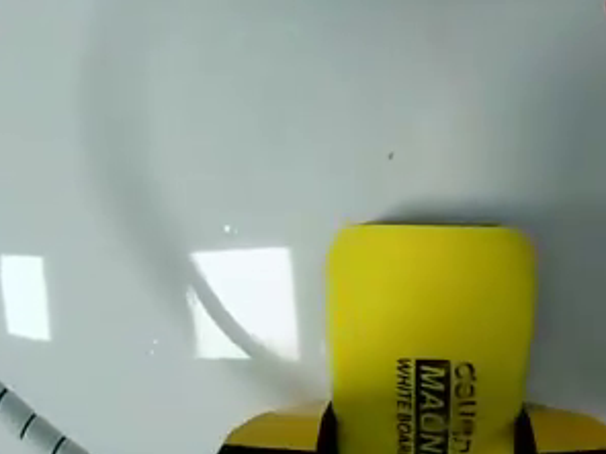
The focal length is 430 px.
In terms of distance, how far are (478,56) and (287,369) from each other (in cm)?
11.7

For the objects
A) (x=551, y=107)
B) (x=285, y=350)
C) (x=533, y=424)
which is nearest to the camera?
(x=533, y=424)

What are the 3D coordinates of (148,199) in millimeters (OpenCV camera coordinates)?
(-57, -9, 149)

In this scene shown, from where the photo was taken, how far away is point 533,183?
11.5 centimetres

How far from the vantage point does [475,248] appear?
8.7cm

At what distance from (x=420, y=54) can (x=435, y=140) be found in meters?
0.029

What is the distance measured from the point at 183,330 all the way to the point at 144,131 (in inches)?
2.80

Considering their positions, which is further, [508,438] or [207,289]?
[207,289]

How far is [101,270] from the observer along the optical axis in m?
0.156

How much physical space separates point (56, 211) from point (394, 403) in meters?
0.153

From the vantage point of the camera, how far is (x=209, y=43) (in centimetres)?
14.4

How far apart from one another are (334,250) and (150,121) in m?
0.096

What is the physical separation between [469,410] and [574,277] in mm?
59

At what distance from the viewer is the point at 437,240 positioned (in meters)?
0.089

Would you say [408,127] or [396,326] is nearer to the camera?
[396,326]

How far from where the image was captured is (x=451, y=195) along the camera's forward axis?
12.2 centimetres

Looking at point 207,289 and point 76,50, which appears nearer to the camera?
point 207,289

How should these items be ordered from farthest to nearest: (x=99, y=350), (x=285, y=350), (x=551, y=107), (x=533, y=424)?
(x=99, y=350) → (x=285, y=350) → (x=551, y=107) → (x=533, y=424)

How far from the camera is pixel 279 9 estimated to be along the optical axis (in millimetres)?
137

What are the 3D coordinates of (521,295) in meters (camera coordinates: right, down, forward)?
(0.046, 0.015, 0.084)

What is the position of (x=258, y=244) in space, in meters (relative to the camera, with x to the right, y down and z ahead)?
(-0.014, 0.005, 0.138)

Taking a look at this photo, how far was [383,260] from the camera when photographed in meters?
0.091

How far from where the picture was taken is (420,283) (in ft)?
0.292
